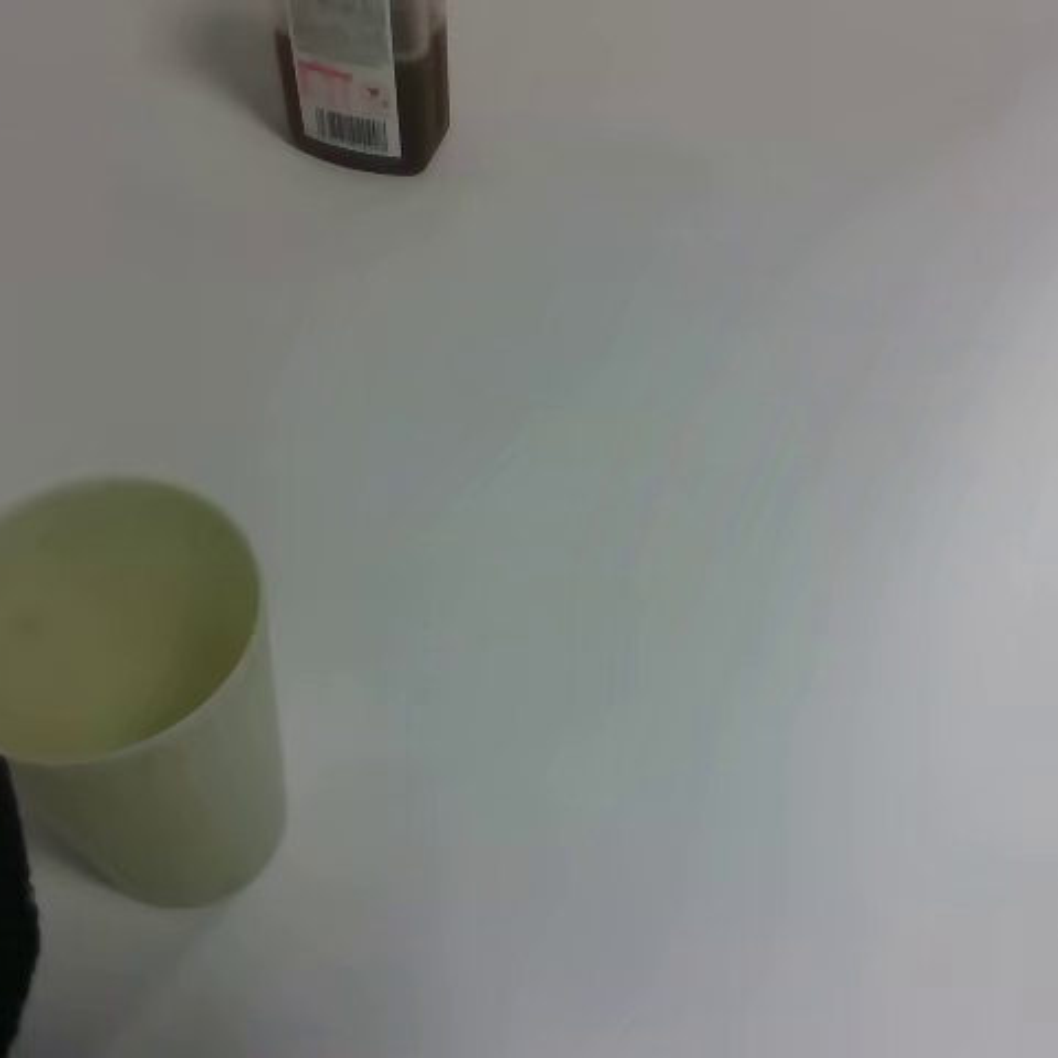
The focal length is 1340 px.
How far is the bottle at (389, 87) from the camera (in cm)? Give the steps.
Physical size ≈ 6.2 cm
Edges: (285, 87), (448, 87)
Apparent size = 448 − 285 = 163 px
Depth = focal length × physical size ÷ apparent size = 1340 × 6.2 ÷ 163 = 51.0 cm
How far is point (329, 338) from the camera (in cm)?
49.2
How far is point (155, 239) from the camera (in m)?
0.518
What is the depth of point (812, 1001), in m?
0.361
